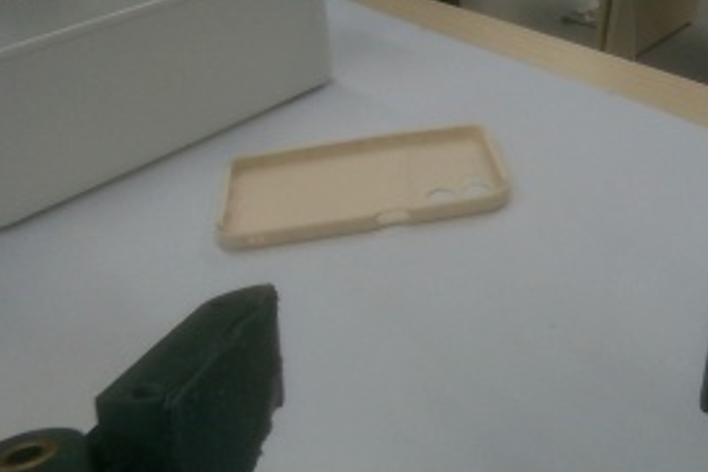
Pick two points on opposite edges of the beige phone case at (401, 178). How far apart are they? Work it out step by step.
True span ≈ 16.8 cm
Edge pixels: (227, 206), (501, 163)
Apparent span = √((501 - 227)² + (206 - 163)²) = 277 px
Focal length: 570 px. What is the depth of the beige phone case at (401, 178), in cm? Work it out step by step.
Distance = focal length × true span / apparent span = 570 × 16.8 / 277 = 34.6 cm
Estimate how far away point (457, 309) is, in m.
0.272
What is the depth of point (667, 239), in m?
0.298
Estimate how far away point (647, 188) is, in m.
0.330
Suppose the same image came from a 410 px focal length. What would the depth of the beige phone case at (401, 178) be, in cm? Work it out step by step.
Distance = focal length × true span / apparent span = 410 × 16.8 / 277 = 24.9 cm
